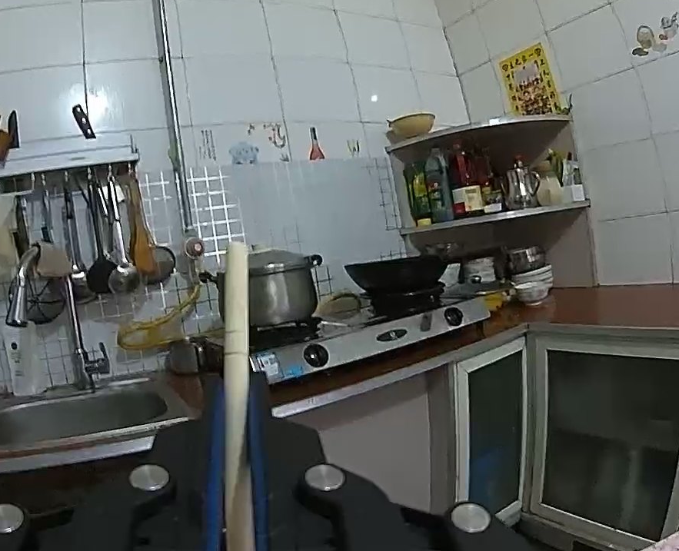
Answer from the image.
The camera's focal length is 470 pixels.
What's the depth of the spot at (13, 372) in this frame? No need to be exact. Write numbers in words.
One hundred four centimetres
What's the depth of the spot at (177, 232) in this frame? No need to be exact. Write numbers in words.
One hundred thirty-five centimetres
What's the depth of the spot at (183, 302) in this frame? No need to be exact. Write numbers in words.
One hundred thirty-four centimetres
What's the depth of the spot at (560, 257) in this frame? No need to be exact. Write numbers in words.
One hundred seventy-six centimetres
What's the depth of the spot at (547, 249) in this frame? No need to be exact. Write numbers in words.
One hundred eighty centimetres
